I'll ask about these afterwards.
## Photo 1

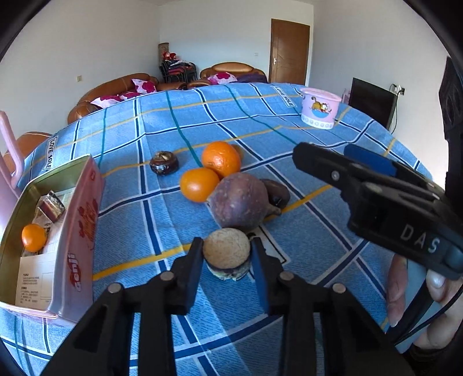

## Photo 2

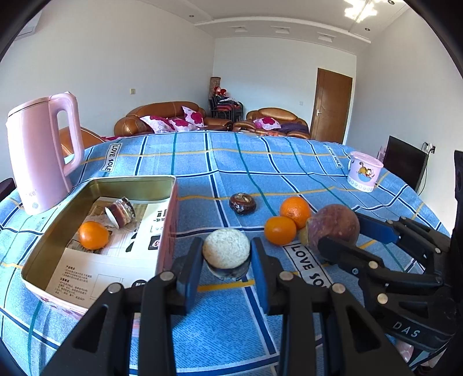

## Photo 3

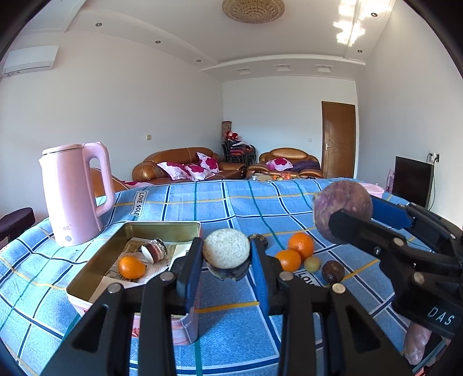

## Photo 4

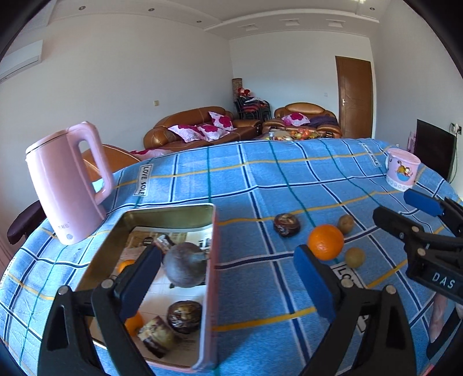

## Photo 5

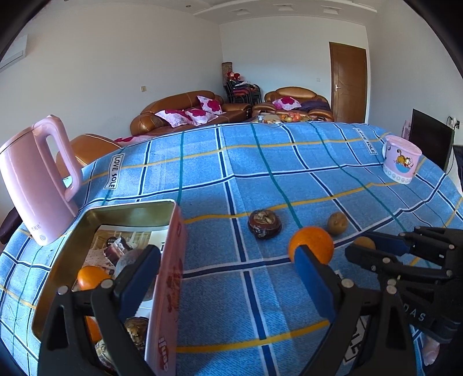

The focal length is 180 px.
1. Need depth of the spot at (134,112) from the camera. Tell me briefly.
Its depth is about 2094 mm.
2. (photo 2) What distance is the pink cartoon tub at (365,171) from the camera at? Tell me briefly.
I'd estimate 342 mm.
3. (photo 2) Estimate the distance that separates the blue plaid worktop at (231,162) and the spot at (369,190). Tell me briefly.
Close to 374 mm.
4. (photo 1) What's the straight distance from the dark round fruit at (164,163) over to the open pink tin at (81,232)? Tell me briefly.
approx 126 mm
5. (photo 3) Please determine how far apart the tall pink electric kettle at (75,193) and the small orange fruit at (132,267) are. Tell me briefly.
Looks like 228 mm.
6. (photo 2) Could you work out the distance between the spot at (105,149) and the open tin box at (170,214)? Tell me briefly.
Just about 331 mm.
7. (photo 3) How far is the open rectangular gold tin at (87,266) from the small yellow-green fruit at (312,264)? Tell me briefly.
314 mm
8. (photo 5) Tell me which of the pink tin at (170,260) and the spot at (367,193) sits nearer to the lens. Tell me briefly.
The pink tin at (170,260), I think.
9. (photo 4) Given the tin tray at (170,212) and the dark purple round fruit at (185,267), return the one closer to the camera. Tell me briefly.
The dark purple round fruit is closer.
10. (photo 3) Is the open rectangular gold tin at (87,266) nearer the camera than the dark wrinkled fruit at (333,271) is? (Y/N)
Y.
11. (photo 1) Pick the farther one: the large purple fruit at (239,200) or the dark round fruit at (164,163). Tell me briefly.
The dark round fruit is farther.
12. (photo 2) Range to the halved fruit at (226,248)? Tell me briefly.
The camera is 112 mm from the halved fruit at (226,248).
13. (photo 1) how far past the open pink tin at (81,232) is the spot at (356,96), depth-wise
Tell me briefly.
Something like 1190 mm.
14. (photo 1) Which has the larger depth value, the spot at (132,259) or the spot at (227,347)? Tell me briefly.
The farther one is the spot at (132,259).
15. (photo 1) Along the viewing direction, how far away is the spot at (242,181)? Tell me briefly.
132 mm from the camera.
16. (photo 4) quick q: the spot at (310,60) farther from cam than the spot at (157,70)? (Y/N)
Y.
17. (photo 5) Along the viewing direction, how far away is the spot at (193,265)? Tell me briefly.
177 mm, roughly.
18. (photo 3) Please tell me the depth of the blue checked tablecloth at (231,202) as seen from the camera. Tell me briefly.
About 455 mm from the camera.
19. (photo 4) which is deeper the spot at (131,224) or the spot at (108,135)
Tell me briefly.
It's the spot at (108,135).
